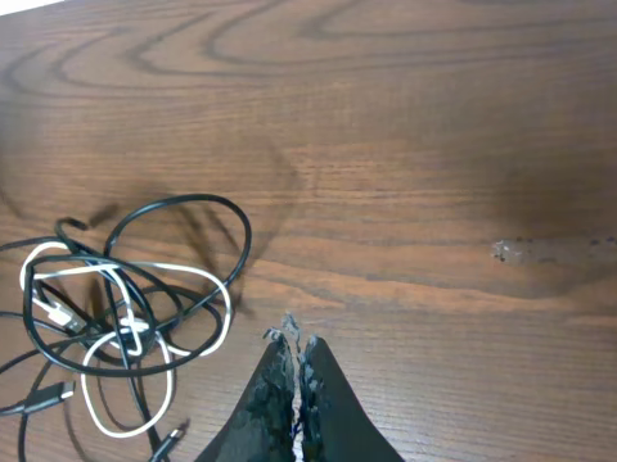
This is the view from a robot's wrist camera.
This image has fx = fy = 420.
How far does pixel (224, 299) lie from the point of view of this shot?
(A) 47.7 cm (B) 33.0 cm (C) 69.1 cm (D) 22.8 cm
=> (B)
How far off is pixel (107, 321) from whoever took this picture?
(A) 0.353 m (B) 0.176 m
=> (A)
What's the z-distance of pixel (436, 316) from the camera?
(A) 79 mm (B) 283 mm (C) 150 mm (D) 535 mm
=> (B)
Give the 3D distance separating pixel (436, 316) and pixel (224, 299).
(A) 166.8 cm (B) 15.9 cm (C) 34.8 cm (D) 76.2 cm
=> (B)
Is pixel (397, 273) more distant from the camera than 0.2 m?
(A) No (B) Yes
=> (B)
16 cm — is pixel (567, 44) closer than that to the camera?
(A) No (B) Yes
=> (A)
